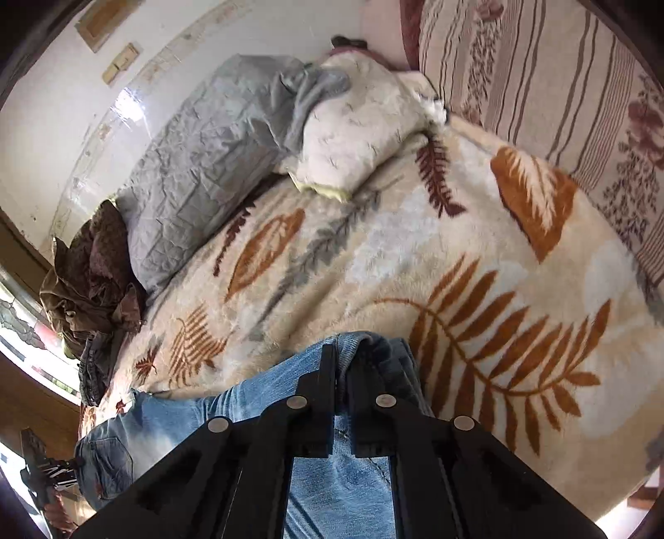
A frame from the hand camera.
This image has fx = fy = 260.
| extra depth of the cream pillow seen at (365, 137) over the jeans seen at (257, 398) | 130 mm |
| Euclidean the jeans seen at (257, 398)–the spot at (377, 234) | 195 mm |
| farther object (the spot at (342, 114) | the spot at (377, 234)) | the spot at (342, 114) |
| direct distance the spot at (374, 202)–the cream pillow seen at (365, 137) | 104 mm |
